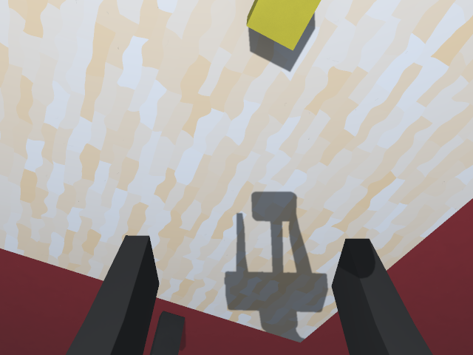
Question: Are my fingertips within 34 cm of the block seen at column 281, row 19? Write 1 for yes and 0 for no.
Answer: 1

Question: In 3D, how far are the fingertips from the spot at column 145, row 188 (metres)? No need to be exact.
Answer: Around 0.40 m.

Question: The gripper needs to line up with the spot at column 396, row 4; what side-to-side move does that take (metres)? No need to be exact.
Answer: 0.15 m to the right.

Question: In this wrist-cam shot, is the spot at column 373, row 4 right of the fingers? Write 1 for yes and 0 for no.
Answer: 1

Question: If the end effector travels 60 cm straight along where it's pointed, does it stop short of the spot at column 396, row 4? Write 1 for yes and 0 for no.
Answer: 0

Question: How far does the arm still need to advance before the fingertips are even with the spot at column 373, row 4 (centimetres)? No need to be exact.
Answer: Around 30 cm.

